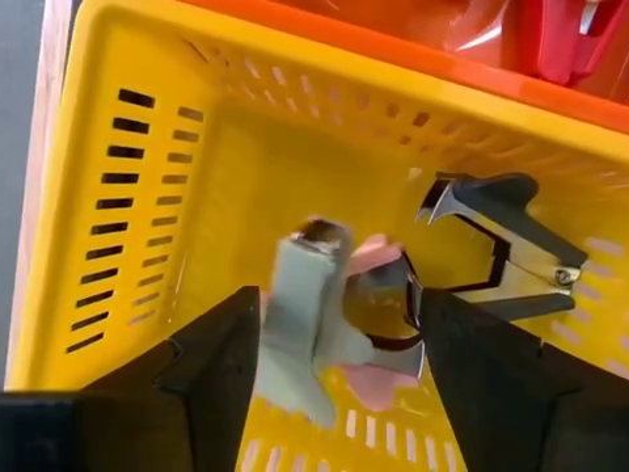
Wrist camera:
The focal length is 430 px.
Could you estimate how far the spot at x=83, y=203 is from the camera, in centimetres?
9.8 centimetres
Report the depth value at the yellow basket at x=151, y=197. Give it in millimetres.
119 millimetres
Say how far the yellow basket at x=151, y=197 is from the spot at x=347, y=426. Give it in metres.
0.095 metres
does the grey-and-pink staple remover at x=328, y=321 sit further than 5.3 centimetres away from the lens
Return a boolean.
true
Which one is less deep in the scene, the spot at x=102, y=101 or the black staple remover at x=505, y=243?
the spot at x=102, y=101
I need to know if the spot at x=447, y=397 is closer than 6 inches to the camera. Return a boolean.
true
